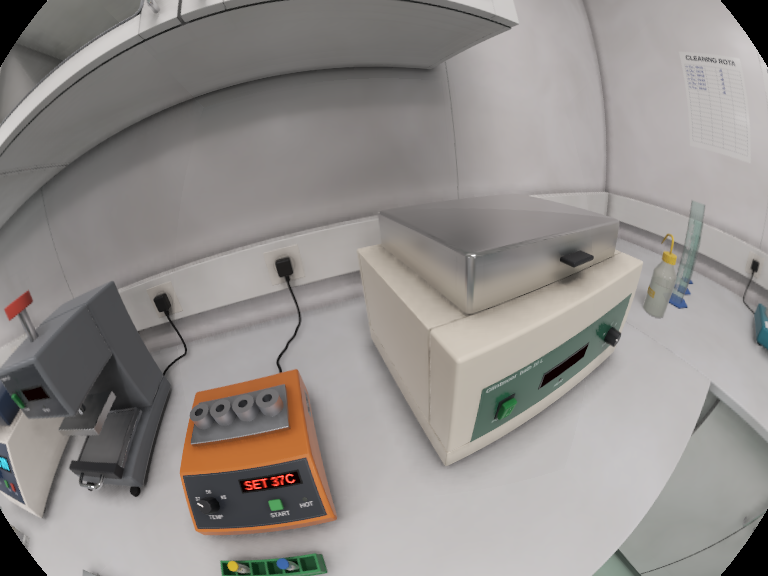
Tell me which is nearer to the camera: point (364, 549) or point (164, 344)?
point (364, 549)

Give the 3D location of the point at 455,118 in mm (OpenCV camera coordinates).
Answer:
(193, -457, 602)

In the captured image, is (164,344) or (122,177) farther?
(164,344)

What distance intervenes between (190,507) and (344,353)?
1.292 feet

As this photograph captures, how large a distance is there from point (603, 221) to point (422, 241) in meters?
0.274

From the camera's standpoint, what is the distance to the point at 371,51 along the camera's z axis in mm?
392

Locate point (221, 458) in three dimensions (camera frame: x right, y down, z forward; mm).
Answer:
(-200, 210, 239)

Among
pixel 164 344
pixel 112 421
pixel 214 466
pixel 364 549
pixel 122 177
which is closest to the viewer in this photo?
pixel 364 549

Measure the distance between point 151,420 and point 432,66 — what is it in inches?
38.86

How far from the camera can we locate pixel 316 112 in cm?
49.7

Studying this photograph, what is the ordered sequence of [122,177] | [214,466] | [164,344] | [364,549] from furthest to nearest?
[164,344] → [122,177] → [214,466] → [364,549]

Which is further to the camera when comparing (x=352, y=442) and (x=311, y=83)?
(x=311, y=83)

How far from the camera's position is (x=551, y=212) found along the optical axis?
33.2cm

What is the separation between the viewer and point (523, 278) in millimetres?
246

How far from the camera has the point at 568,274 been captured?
0.277 metres

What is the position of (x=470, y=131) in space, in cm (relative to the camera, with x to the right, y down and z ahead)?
(24.2, -43.7, 63.1)

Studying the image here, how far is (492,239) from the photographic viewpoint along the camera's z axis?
24.1 cm

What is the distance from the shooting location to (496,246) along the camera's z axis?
223 millimetres

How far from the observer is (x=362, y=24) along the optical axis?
10.87 inches

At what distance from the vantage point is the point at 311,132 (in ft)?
1.686

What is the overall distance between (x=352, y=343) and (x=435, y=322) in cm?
33.5

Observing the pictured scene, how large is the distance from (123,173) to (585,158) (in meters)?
1.571

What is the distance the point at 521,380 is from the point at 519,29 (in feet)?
3.471
